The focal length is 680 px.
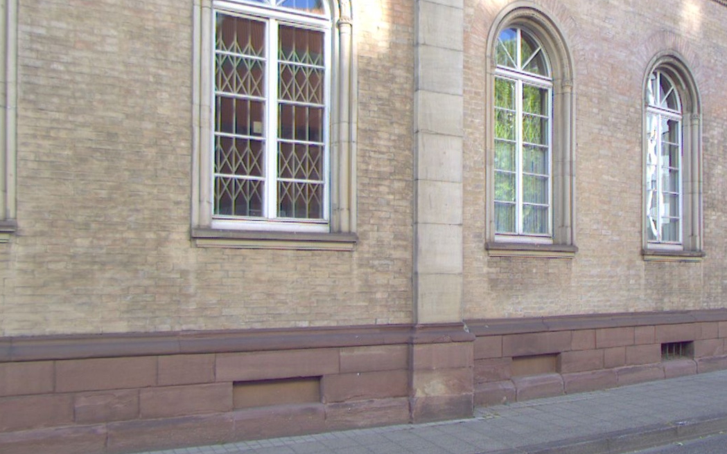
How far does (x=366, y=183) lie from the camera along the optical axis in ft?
22.3

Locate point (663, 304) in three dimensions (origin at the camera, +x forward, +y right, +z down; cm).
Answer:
(967, 442, 110)

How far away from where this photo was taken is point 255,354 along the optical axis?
617 centimetres

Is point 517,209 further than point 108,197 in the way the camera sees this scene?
Yes

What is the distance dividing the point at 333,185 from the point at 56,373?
9.37ft

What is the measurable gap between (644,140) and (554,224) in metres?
2.90

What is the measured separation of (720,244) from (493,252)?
5.04 m

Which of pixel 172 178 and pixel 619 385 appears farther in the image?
pixel 619 385

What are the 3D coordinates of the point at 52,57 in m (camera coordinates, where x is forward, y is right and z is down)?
(5.77, -2.48, -1.30)

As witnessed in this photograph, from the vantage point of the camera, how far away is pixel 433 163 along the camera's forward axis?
22.9 ft

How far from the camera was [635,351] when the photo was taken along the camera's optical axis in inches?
363

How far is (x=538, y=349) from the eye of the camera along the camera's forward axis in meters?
8.17

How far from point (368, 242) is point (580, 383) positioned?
11.8ft

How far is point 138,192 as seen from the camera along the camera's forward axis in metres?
5.94

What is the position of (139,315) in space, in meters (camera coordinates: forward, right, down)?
(5.90, -1.87, 0.73)

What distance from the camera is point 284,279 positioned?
6.39 m

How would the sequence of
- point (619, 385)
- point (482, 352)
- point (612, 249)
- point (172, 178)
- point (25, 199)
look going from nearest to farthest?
point (25, 199)
point (172, 178)
point (482, 352)
point (619, 385)
point (612, 249)

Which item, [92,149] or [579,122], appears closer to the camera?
[92,149]

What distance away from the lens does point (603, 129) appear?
903 cm

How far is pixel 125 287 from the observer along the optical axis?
19.1 feet

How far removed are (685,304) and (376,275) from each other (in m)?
5.77

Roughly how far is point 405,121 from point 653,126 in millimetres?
5002

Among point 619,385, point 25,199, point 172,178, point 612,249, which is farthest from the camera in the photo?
point 612,249
